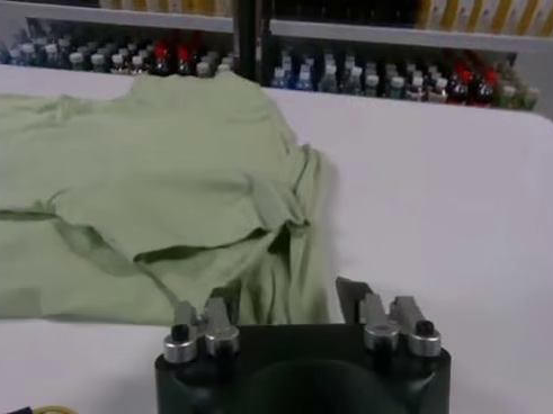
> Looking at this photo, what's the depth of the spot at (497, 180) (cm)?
36.1 centimeters
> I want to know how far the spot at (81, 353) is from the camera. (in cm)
21.2 centimeters
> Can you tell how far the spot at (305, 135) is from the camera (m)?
0.412 meters
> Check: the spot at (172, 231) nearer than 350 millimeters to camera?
Yes
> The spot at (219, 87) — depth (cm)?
46.4 centimeters
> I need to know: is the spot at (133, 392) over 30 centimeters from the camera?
No
